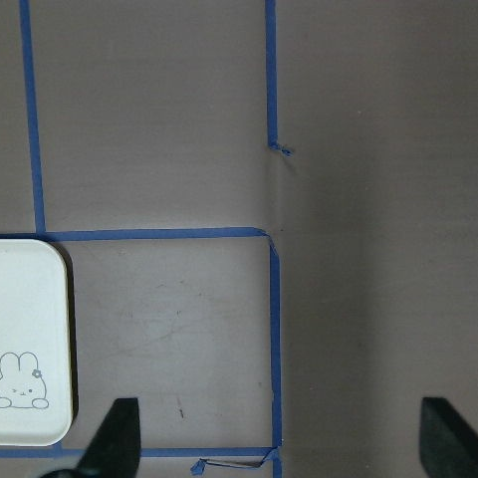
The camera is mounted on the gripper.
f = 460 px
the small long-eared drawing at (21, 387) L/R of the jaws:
Left.
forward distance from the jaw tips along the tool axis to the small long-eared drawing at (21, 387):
31.7 centimeters.
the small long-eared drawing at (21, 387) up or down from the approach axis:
Down.
